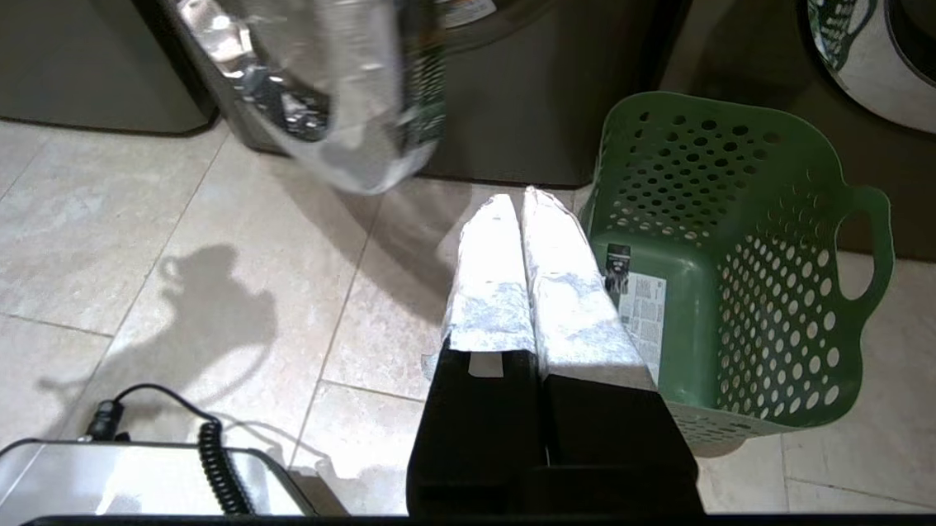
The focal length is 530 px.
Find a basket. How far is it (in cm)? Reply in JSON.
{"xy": [735, 261], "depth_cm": 81.5}
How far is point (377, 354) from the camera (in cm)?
81.9
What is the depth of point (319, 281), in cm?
88.2
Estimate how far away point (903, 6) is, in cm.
53.6
